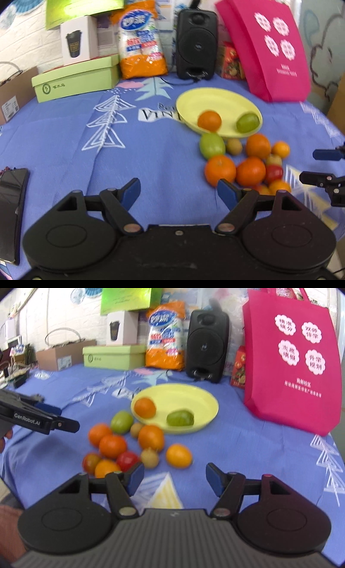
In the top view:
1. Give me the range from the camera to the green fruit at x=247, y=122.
~10.7 in.
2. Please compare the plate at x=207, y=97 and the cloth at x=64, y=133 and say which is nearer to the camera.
The cloth.
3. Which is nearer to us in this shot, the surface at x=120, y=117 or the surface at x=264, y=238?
The surface at x=264, y=238.
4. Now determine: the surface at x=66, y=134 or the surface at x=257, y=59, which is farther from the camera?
The surface at x=257, y=59.
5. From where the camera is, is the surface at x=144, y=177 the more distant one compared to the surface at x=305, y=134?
No.
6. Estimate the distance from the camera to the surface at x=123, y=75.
~17.8 in.
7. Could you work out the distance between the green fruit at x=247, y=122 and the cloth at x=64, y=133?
~13.5 in.
